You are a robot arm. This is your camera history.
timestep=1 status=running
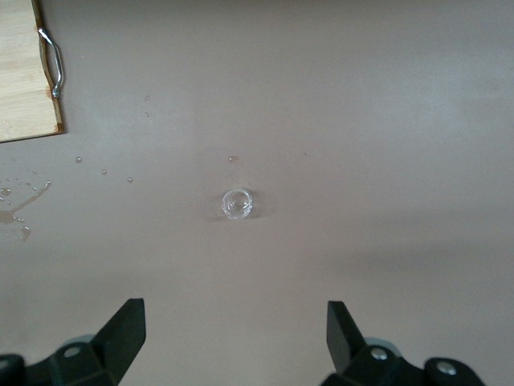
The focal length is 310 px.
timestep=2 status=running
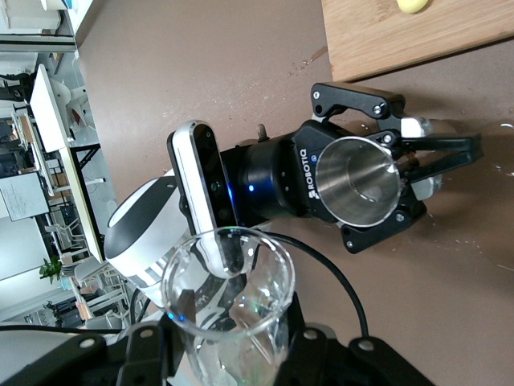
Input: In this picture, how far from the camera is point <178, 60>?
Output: 52.7 cm
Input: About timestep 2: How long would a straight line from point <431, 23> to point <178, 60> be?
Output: 42.1 cm
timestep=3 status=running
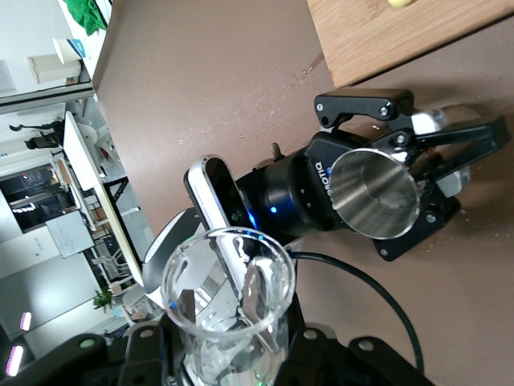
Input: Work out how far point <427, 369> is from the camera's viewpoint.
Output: 33.7 cm
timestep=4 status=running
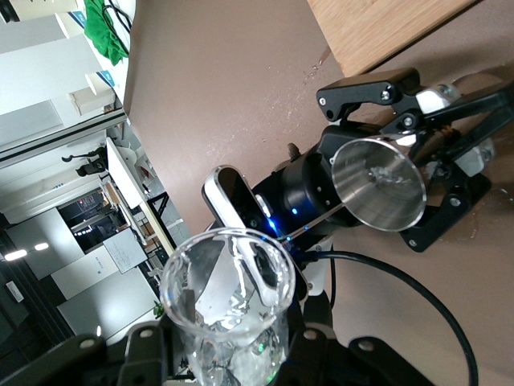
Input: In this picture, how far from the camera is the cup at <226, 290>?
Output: 15.4 cm
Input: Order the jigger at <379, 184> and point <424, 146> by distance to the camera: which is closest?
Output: point <424, 146>
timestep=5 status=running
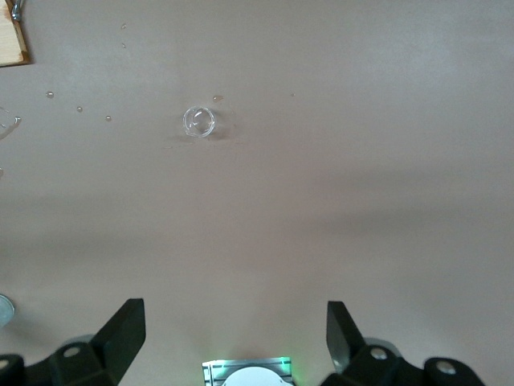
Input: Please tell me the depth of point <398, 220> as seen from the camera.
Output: 60.5 cm
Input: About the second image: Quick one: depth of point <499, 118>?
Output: 20.9 cm
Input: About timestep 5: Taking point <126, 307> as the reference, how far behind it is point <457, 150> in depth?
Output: 43.3 cm
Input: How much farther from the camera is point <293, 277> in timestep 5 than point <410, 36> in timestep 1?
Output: 10.9 cm
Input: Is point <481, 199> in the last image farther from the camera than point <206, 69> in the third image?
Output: yep
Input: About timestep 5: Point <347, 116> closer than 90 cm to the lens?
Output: yep
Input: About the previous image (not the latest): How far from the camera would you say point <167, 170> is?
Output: 107.5 cm
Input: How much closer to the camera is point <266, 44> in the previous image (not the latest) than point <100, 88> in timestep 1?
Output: 19.7 cm
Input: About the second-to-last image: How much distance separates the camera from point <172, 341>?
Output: 12.3 cm
